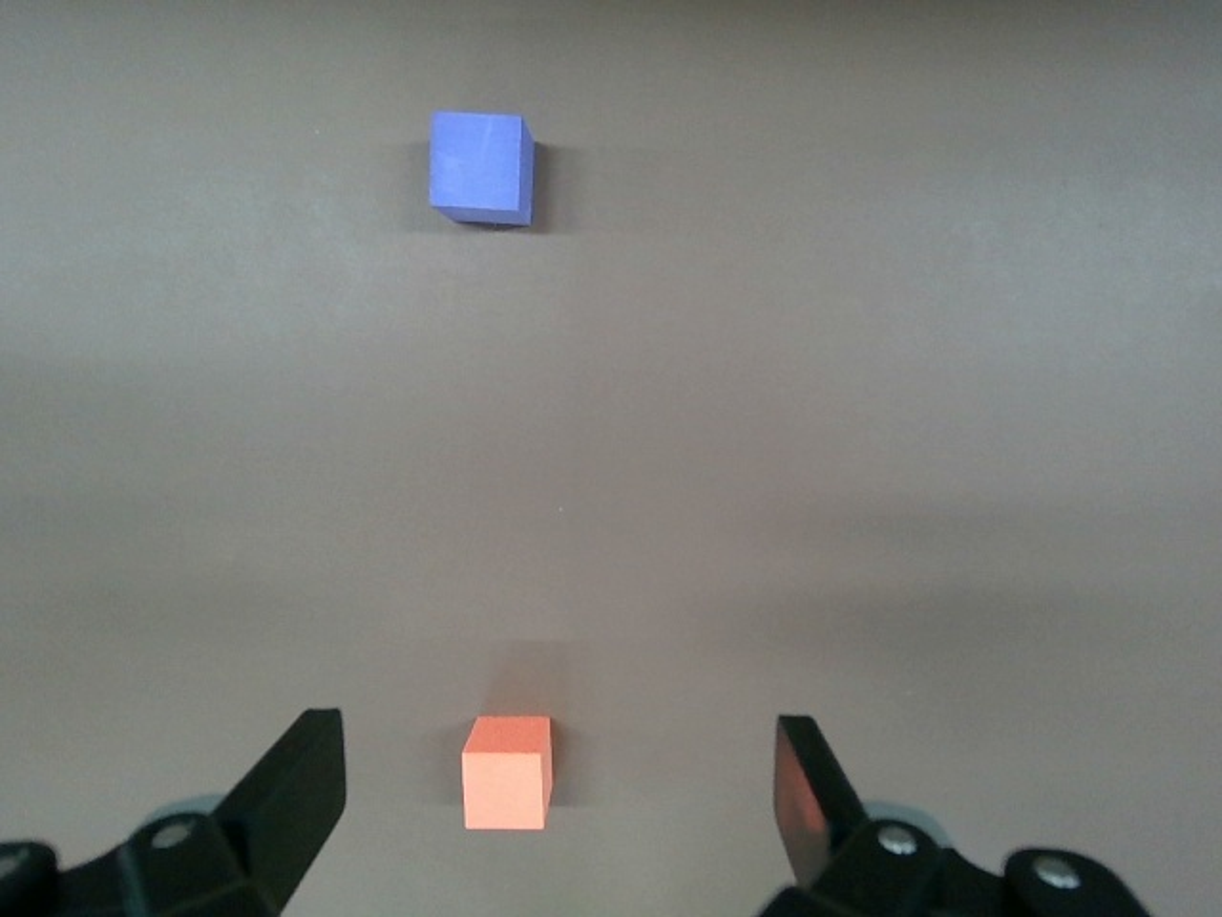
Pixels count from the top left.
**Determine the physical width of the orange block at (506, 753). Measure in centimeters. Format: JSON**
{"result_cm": 6.7}

